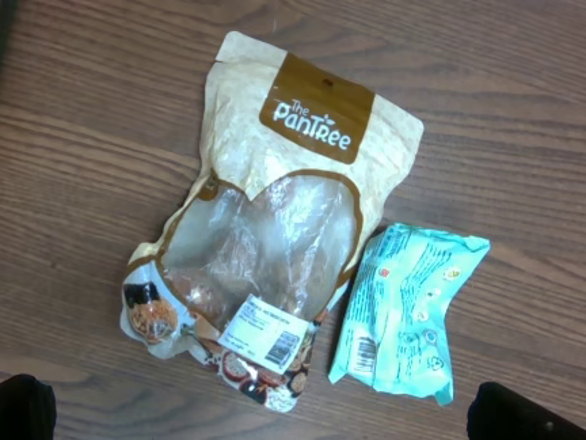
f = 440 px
To swap the beige snack pouch and the teal packet seen at (421,262), which way should someone at the camera slide the beige snack pouch, left or right?
Right.
If you tore the picture into two strips with a vertical tear separating the beige snack pouch from the teal packet seen at (421,262), which strip would the teal packet seen at (421,262) be on, the left or right strip?
Right.
